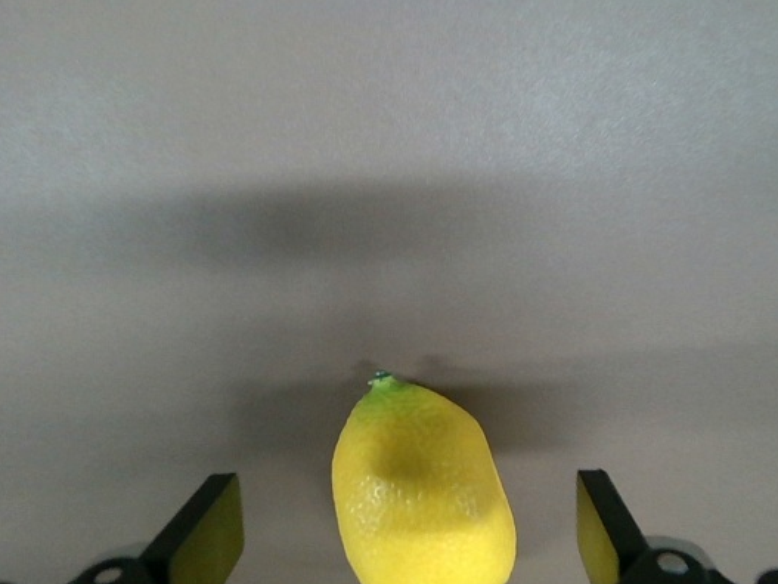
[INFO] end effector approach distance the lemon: 1.6 cm
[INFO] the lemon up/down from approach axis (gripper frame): 1.8 cm down
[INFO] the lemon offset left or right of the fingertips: 0.3 cm right
